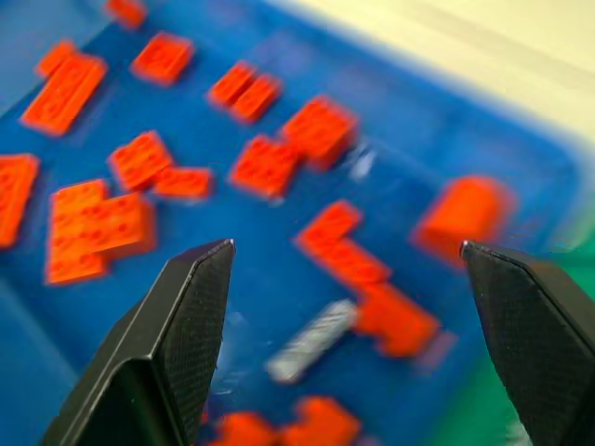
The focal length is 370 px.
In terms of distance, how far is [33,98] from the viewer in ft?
0.857

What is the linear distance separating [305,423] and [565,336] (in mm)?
122

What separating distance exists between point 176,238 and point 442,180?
0.489 ft

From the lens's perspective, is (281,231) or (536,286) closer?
(536,286)

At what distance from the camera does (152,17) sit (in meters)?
0.271

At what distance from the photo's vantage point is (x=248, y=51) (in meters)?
0.244

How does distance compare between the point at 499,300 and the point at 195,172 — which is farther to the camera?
the point at 195,172

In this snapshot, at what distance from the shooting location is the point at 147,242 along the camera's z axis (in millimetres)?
201

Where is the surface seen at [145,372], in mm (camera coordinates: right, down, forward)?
(-23, 23, 56)

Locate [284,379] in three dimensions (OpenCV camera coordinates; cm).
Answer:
(-0.4, 7.1, 16.6)

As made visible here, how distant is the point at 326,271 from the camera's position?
18.9 centimetres

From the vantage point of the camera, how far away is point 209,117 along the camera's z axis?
233mm

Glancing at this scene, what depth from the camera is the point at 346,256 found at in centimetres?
18.6

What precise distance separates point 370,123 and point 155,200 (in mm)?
135

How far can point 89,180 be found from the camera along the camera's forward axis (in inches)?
9.01

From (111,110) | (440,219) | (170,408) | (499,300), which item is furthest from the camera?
(111,110)

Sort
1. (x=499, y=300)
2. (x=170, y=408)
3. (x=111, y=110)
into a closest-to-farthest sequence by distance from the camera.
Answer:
(x=170, y=408) < (x=499, y=300) < (x=111, y=110)

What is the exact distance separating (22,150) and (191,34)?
14.0cm

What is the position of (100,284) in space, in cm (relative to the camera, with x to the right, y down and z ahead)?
(-10.6, 3.4, 20.0)

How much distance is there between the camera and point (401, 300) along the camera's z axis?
171mm

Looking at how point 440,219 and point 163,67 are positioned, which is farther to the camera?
point 163,67

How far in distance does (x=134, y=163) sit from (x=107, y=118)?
50 millimetres

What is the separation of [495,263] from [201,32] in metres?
0.253
